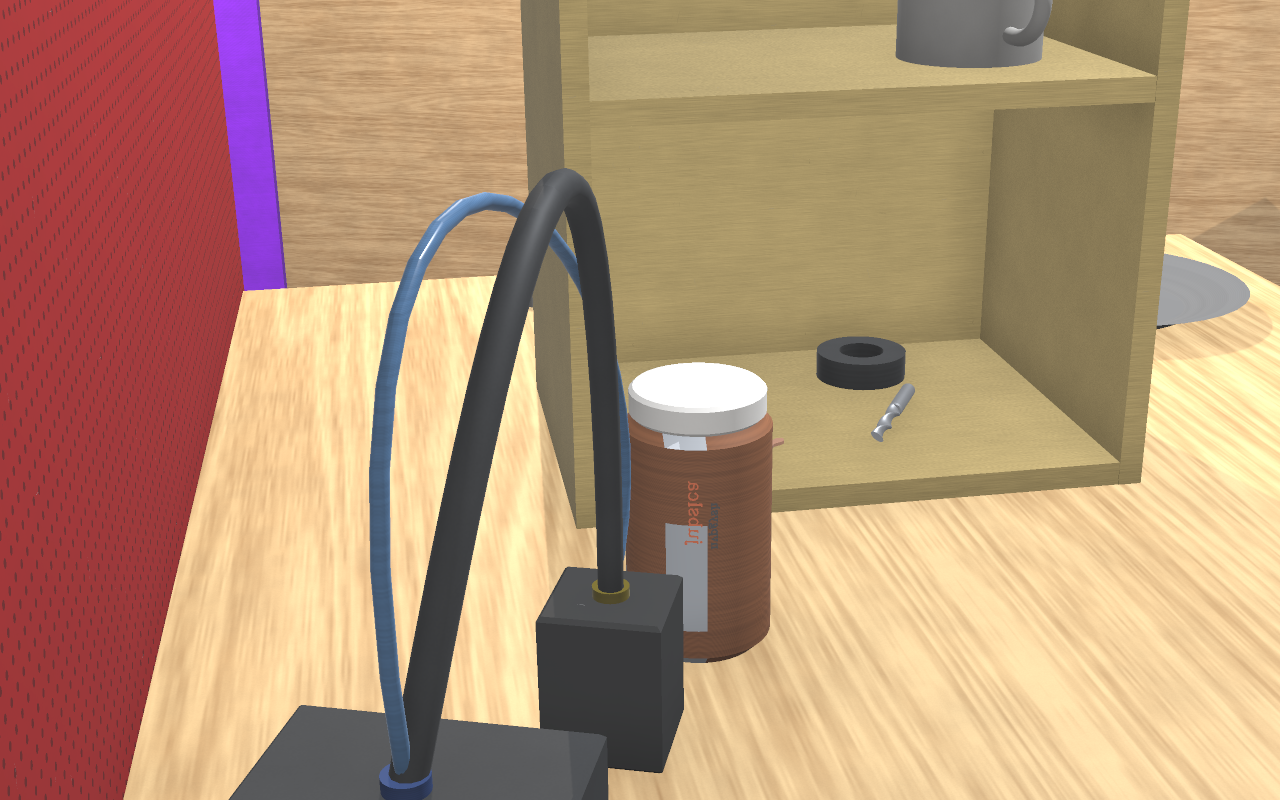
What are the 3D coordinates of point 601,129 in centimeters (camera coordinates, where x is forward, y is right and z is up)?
(113.6, -2.7, 19.1)

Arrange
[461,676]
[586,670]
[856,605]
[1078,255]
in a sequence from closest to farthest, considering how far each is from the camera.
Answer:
1. [586,670]
2. [461,676]
3. [856,605]
4. [1078,255]

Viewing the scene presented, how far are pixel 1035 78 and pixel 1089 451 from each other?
0.248m

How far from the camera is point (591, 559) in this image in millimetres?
926

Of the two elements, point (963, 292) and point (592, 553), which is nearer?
point (592, 553)

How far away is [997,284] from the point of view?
3.918 ft

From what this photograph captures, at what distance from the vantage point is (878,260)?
3.948ft

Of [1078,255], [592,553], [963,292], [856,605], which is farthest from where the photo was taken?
[963,292]

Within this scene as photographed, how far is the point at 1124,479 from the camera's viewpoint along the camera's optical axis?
1012mm

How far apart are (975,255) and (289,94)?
2.636 m

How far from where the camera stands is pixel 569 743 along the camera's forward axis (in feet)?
1.578

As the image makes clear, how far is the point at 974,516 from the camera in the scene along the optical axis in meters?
0.972

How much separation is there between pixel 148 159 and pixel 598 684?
0.432m

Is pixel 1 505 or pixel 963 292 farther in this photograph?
pixel 963 292

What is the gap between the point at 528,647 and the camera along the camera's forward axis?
2.727ft

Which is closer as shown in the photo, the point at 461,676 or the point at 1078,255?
the point at 461,676

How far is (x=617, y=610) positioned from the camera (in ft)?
2.331

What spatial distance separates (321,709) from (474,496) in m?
0.100

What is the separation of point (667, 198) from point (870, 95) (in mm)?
284

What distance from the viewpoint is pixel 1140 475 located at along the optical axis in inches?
39.86

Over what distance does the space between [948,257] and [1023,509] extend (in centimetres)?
29.0

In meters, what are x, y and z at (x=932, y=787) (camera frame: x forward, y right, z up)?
(0.709, 0.129, -0.171)

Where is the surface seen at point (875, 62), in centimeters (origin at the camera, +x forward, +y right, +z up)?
(98.6, 14.4, 20.7)
